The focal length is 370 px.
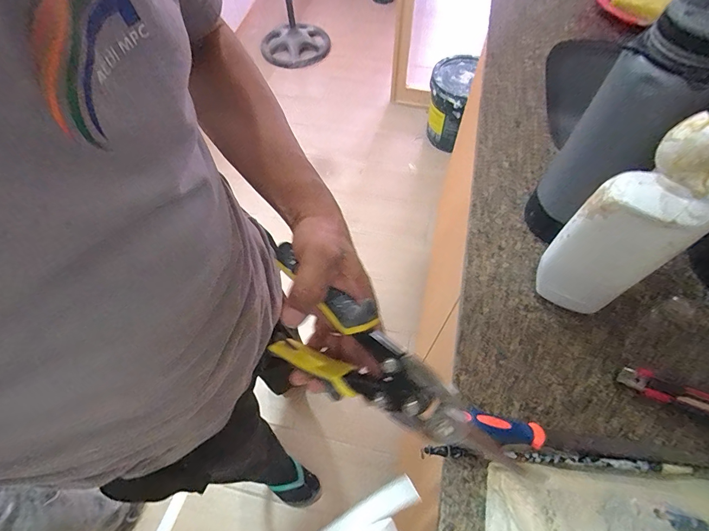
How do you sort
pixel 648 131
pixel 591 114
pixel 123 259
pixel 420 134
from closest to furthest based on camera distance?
pixel 123 259, pixel 648 131, pixel 591 114, pixel 420 134

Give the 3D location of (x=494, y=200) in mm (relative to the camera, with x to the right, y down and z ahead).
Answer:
(206, -96, 544)

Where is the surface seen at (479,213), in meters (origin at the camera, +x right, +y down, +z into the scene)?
(0.181, -0.075, 0.533)

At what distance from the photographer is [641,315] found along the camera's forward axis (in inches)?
17.97

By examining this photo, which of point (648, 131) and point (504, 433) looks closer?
point (504, 433)

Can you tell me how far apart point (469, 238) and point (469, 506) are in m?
0.318

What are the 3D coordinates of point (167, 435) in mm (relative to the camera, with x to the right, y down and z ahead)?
(-176, 160, 347)

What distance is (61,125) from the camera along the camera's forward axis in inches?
6.44

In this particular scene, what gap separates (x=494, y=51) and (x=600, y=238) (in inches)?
20.76

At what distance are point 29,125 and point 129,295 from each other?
10.6cm

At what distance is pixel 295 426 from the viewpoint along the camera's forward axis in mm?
1217

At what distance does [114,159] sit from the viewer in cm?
19.1

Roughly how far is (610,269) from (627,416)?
163mm

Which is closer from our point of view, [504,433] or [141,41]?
[141,41]

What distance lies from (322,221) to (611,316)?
38.7 centimetres

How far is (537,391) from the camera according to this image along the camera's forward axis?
412 millimetres

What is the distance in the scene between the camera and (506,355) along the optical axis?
1.416ft

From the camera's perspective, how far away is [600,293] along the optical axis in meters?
0.401

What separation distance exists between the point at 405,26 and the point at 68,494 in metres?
1.931

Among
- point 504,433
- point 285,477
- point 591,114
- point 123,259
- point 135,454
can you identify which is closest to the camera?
point 123,259

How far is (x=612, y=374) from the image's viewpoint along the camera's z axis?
416 mm

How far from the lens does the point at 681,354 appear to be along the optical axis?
426 millimetres

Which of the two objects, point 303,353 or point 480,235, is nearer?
point 303,353
